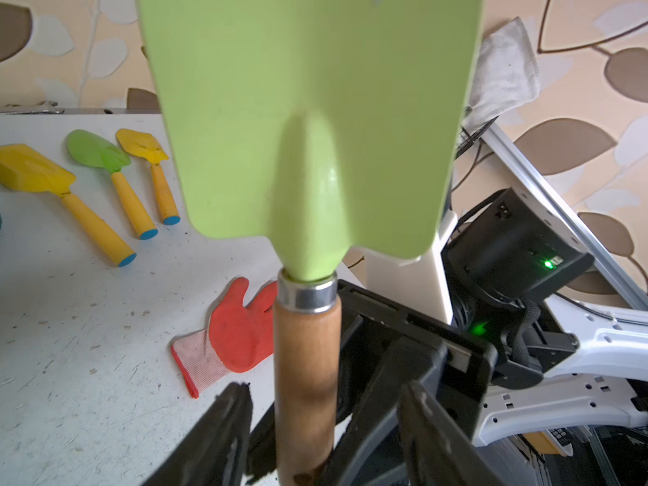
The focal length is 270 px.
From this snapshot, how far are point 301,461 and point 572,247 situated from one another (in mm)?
169

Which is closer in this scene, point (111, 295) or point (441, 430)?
point (441, 430)

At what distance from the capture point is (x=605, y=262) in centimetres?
50.5

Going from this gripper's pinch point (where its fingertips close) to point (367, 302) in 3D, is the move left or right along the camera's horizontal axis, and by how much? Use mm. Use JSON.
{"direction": "right", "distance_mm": 24}

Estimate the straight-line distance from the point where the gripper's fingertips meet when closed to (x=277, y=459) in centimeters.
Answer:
3.3

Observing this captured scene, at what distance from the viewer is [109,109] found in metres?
0.519

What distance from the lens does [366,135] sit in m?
0.064

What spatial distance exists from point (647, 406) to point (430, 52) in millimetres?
457

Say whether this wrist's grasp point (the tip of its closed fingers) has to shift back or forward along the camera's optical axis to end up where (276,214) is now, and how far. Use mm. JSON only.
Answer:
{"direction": "back", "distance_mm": 21}

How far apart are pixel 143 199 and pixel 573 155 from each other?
0.748 metres

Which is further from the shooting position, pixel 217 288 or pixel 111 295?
pixel 217 288

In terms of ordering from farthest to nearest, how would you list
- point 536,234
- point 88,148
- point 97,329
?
point 88,148 > point 97,329 > point 536,234

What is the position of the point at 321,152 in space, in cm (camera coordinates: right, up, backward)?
(-0.1, 2.1, -6.6)

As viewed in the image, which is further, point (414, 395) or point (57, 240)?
point (57, 240)

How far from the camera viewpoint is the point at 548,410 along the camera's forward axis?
33.8 centimetres

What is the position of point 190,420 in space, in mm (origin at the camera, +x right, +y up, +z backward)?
(-157, -195, -319)

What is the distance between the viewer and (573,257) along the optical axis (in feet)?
0.488

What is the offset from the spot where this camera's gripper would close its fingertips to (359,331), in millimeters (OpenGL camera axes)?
(18, 5, -51)

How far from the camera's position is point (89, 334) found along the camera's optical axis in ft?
1.001

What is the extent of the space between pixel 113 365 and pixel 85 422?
52mm

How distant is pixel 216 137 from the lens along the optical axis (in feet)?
0.208

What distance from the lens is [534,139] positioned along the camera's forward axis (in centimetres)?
49.8

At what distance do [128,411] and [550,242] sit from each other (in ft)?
1.316

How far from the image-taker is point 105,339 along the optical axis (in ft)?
1.020

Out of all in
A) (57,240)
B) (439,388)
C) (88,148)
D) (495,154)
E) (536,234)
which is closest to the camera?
(439,388)

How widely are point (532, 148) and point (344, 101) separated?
0.604 metres

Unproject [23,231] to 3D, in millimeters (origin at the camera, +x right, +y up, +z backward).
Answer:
(-351, 13, -319)
